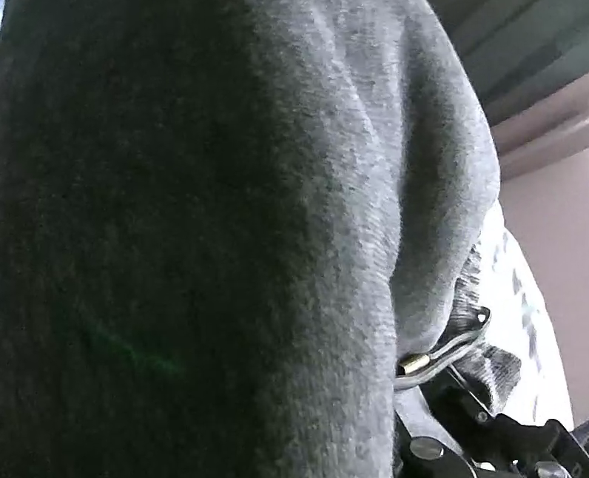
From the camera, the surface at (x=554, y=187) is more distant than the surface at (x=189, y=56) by 1223 mm.
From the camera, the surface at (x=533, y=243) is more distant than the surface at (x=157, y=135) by 1262 mm.
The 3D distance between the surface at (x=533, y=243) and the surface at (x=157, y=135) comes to 1494 mm.
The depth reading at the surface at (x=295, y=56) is 72 mm.
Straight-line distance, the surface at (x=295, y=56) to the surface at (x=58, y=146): 42 mm.
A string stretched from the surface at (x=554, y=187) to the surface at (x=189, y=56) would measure 1503 mm.
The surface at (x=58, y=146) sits 67 mm from the camera.
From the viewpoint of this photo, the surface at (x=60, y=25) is 73 mm away.
